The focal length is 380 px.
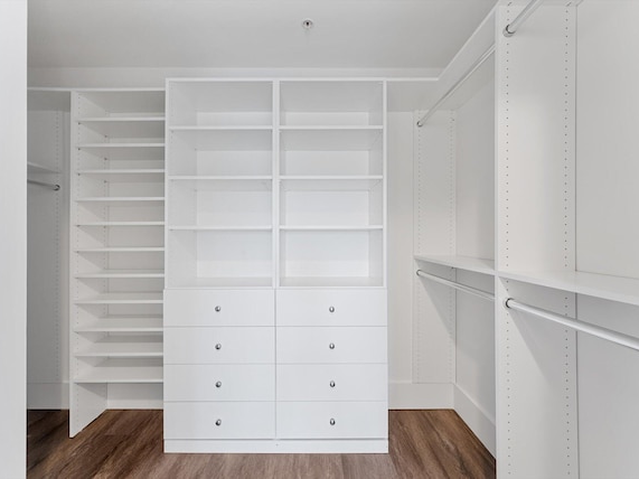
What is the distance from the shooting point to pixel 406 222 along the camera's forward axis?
2.79 meters

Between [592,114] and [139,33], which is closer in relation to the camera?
[592,114]

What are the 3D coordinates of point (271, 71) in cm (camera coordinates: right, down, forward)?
(-34, -120, 267)

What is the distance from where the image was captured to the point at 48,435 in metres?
2.37

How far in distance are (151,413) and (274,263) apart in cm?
152

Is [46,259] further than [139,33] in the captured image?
Yes

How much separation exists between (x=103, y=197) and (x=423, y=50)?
2.38 metres

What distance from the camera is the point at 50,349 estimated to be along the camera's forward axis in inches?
108

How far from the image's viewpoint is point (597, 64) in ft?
4.63

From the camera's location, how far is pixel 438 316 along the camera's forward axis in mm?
2774

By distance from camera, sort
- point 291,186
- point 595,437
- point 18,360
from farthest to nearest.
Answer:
point 291,186, point 595,437, point 18,360

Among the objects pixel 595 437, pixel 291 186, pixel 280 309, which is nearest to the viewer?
pixel 595 437

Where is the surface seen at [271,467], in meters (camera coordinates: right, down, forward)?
(-0.27, 1.25, 2.07)

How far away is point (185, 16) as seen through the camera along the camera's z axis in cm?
206

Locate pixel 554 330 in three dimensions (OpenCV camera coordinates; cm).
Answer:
(92, 36, 149)

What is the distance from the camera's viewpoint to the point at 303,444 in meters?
2.20

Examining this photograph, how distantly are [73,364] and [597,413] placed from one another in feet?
9.14

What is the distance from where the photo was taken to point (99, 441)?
2300 mm

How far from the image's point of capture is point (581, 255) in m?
1.49

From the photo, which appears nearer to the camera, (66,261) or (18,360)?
(18,360)

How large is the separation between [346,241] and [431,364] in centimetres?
110

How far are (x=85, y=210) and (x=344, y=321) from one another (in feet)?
6.14

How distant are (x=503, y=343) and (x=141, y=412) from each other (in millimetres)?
2472
